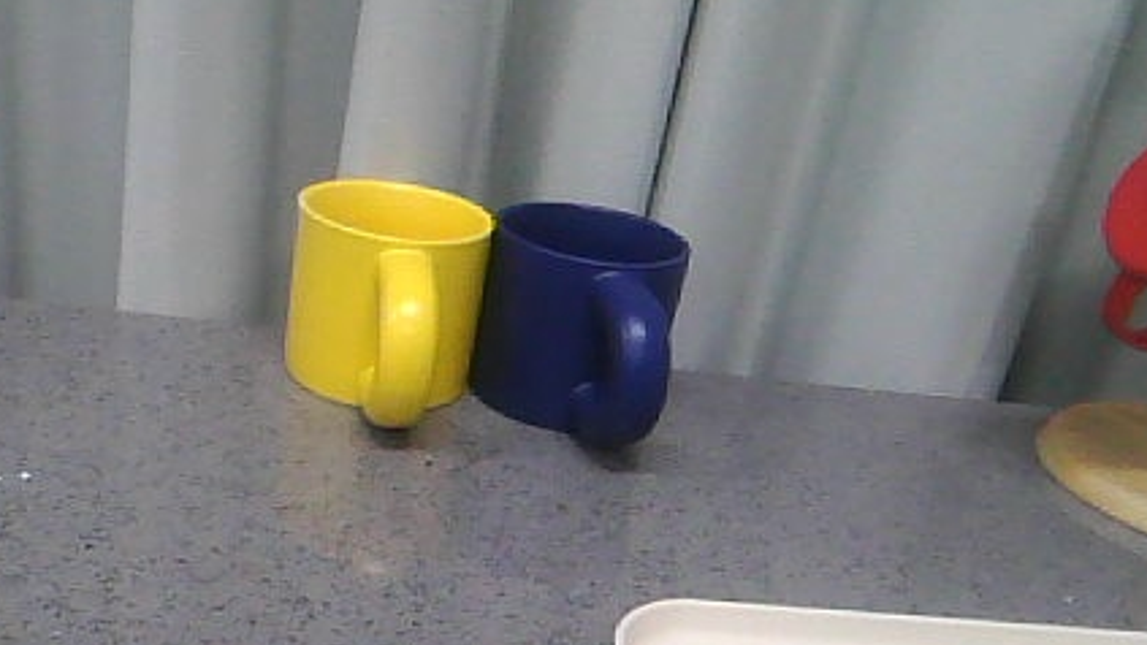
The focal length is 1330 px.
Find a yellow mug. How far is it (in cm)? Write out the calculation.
Location: (386, 253)
Opposite edges: (292, 288), (477, 318)
Size in the image = √((477 − 292)² + (318 − 288)²) = 187 px
Physical size ≈ 8.4 cm
Depth = focal length × physical size / size in the image = 1330 × 8.4 / 187 = 59.7 cm
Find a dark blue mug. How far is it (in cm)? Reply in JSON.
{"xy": [573, 353], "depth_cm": 58.2}
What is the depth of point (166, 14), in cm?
59.3
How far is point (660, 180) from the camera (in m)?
0.643
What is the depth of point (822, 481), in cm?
59.2
